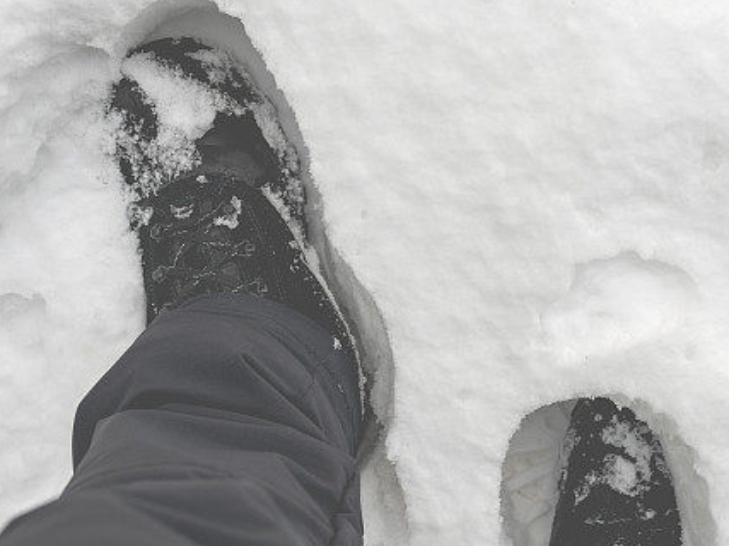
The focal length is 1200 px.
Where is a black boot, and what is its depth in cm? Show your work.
Location: (215, 186)
Opposite edges: (144, 46), (362, 394)
Span in pixels = √((362 − 144)² + (394 − 46)²) = 411 px
True span ≈ 25.0 cm
Depth = focal length × true span / span in pixels = 1200 × 25.0 / 411 = 73.0 cm
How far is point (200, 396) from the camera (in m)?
0.582
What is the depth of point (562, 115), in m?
0.639
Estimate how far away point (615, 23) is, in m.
0.622
